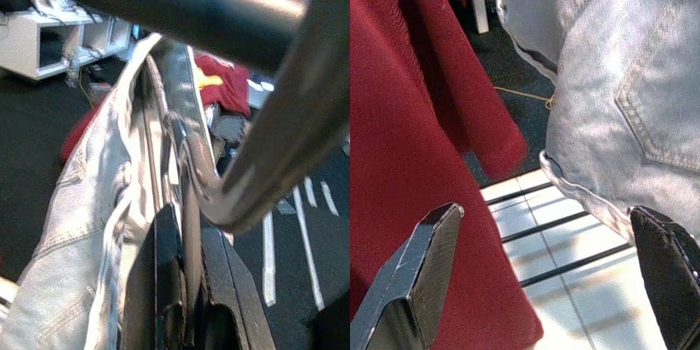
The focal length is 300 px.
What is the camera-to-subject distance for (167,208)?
0.091 m

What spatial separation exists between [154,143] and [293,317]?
3.362 ft

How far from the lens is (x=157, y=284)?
67mm

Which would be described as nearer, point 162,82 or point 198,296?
point 198,296

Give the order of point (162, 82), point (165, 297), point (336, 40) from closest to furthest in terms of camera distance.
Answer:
point (336, 40) < point (165, 297) < point (162, 82)

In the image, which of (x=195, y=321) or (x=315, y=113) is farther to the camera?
(x=195, y=321)

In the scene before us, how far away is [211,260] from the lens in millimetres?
74

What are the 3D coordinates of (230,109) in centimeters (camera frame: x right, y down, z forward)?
(21.1, -25.3, 112.1)

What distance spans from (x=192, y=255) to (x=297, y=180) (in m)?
0.032

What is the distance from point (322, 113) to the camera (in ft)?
0.156

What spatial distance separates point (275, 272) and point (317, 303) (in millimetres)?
157

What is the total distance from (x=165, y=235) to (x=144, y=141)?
6.2cm

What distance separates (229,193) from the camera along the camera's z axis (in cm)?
6.7

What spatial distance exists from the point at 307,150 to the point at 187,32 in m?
0.031

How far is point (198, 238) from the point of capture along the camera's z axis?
0.256 ft

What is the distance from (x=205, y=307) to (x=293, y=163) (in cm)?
3.8

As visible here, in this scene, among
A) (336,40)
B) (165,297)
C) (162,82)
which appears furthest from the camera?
(162,82)

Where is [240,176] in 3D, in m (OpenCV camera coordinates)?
(0.014, 0.000, 0.064)

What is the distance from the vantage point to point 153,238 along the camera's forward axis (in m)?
0.080

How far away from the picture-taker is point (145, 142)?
0.132 metres

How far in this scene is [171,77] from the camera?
4.91 inches

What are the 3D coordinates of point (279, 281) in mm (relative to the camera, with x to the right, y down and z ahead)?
(369, 378, 1053)

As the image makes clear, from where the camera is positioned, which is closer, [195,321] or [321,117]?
[321,117]
